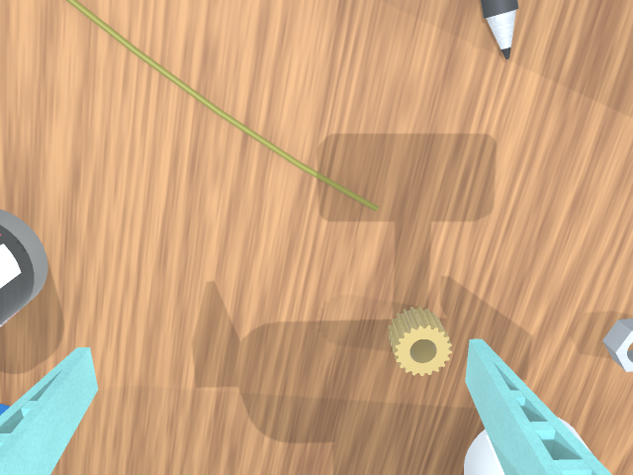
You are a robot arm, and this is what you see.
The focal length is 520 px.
[request] What left/right and up/down correction puts the spot at pixel (511, 191) dead ahead of the jaws in inches?
[reply] 4.5 inches right, 0.6 inches up.
[request] How far left/right must the TCP travel to sit in line with the gear at (422, 349) in inches?
[reply] 2.8 inches right.
[request] Would you say the spot at pixel (381, 5) is less than 9.4 inches from the gripper's fingertips? Answer yes or no.
[reply] Yes.
[request] Is the gripper going to be short of the gear at (422, 349) even after moving 7.7 inches in the direction it points? Answer yes or no.
[reply] No.
[request] Need to align with the spot at pixel (598, 369): what's my horizontal and vertical correction in inches?
[reply] 7.0 inches right, 3.6 inches down.
[request] If the end effector travels 3 inches straight along where it's pointed, does it stop short of the spot at pixel (511, 191)? Answer yes or no.
[reply] Yes.
